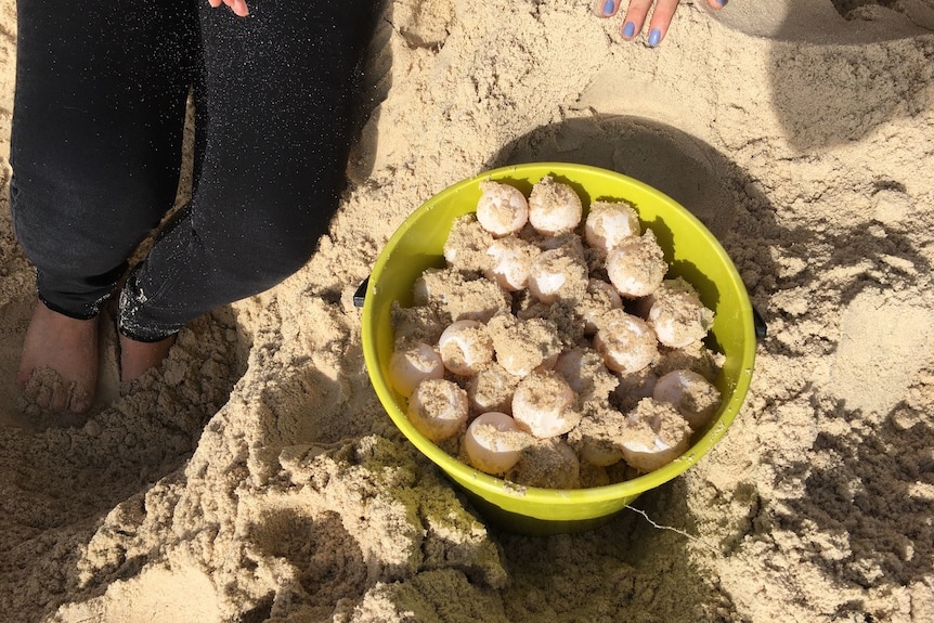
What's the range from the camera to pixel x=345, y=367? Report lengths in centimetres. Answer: I'd estimate 89.3 centimetres.
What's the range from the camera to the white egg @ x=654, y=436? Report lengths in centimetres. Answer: I'd estimate 75.1 centimetres.
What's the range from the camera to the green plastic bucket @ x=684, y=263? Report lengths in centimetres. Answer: I'd estimate 86.9 centimetres.
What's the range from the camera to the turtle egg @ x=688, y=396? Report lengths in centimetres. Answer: I'd estimate 78.0 centimetres.
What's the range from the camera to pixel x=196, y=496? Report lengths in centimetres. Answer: I'd estimate 84.4 centimetres.
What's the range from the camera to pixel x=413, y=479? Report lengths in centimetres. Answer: I'd estimate 80.8 centimetres.
